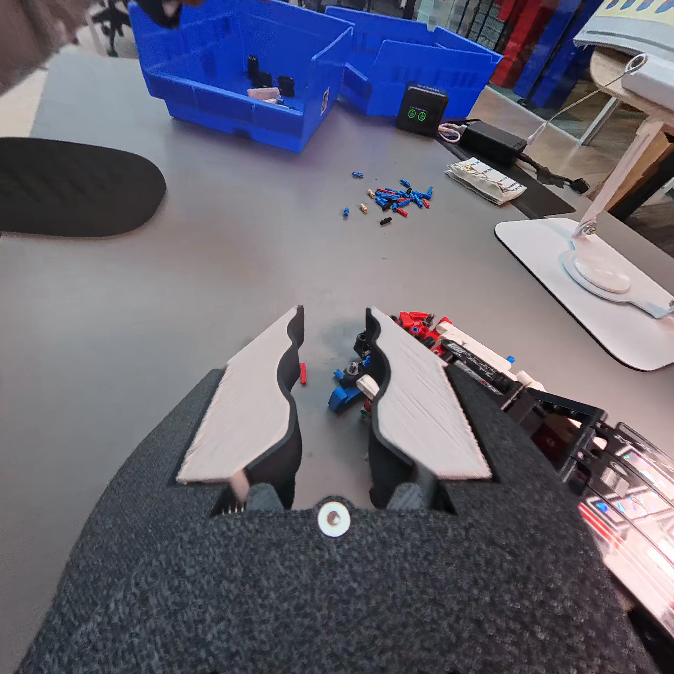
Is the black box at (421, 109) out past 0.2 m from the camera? yep
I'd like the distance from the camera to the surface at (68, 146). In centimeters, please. about 28.9 cm
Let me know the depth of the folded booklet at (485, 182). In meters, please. about 0.420 m
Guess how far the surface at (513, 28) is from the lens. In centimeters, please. about 366.8 cm
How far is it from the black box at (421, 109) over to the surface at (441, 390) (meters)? about 0.586 m
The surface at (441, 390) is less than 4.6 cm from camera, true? nope
